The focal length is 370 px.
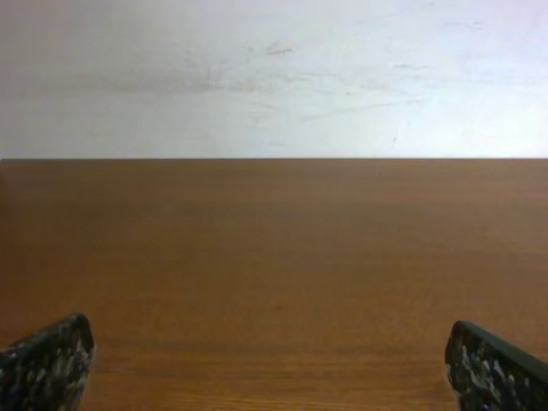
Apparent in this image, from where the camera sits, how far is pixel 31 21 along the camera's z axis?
0.544m

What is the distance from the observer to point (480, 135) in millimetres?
585

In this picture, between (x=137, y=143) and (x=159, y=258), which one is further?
(x=137, y=143)

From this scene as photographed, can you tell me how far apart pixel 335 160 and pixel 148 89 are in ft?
1.044

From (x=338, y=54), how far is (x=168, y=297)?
410 mm

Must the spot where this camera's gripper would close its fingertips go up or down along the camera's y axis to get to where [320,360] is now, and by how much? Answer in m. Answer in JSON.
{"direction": "down", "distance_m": 0.086}

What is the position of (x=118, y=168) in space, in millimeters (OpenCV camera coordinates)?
(-257, -61, 612)

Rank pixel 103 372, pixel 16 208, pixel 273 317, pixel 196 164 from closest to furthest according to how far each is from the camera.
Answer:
pixel 103 372 → pixel 273 317 → pixel 16 208 → pixel 196 164

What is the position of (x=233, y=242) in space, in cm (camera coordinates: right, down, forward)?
(-4.6, 4.2, 42.3)

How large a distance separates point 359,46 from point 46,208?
0.493 meters

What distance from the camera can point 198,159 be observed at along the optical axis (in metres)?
0.636

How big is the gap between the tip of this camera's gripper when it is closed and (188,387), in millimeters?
209

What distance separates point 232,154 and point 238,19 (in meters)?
0.208

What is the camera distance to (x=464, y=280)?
356 millimetres

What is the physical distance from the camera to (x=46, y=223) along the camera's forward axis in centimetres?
47.0

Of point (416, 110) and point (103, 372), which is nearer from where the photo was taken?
point (103, 372)

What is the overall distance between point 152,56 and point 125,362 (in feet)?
1.461

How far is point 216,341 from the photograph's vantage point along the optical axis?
0.303m

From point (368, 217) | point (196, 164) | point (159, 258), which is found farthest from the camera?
point (196, 164)

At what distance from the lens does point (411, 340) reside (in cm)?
29.7

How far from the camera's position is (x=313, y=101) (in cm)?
57.7

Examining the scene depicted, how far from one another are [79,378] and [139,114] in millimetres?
577

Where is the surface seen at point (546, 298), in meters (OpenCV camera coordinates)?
(0.248, 0.085, 0.332)

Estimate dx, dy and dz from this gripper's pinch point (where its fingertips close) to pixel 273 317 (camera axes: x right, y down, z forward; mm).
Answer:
(0, 64, 228)

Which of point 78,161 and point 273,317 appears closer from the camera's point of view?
point 273,317

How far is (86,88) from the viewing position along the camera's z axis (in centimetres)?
59.0

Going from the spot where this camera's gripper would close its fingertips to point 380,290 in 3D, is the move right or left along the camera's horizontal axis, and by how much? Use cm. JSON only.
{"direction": "right", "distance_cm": 10.1}
